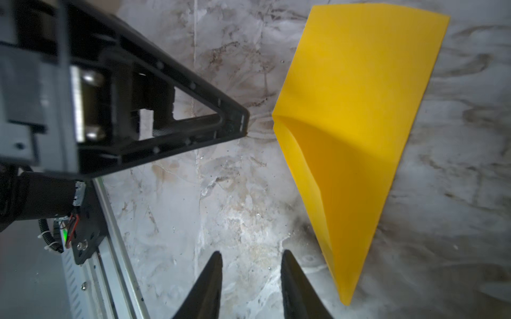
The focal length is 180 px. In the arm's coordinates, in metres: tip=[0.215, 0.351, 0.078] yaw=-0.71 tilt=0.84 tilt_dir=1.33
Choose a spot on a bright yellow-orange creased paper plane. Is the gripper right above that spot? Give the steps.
Bright yellow-orange creased paper plane: at (359, 73)
Going straight down, the gripper lands at: (283, 241)
Error right in the picture ~ 0.070 m
Error up in the picture ~ 0.121 m
Picture right, in the arm's axes = (cos(yaw), sin(yaw)) = (cos(-0.71), sin(-0.71)) = (0.758, -0.652)
Picture up, in the arm's axes = (-sin(yaw), cos(yaw)) = (0.652, 0.758)
Move = error right * picture right + error up * picture up = 0.070 * (0.758, -0.652) + 0.121 * (0.652, 0.758) = (0.132, 0.046) m
New position = tip + move = (0.215, 0.351) + (0.132, 0.046) = (0.347, 0.397) m
Distance to move = sqrt(0.132**2 + 0.046**2) = 0.140 m
Lined up (within 0.02 m)? 0.140 >= 0.02, so no
